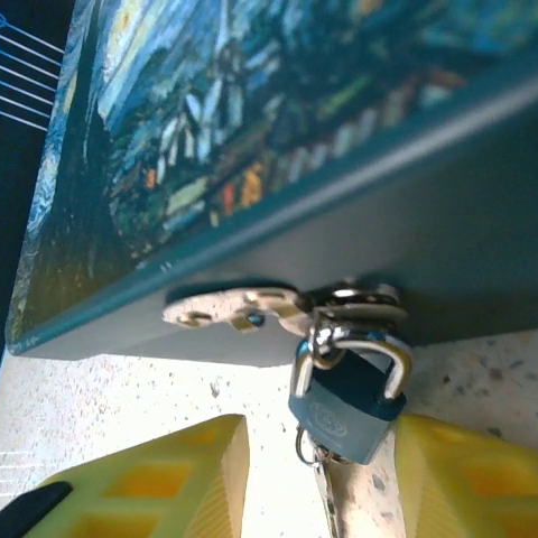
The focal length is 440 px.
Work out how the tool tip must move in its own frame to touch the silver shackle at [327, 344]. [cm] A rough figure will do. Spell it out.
Right by zero centimetres / up by three centimetres / back by one centimetre.

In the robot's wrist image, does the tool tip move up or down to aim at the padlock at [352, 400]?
Up.

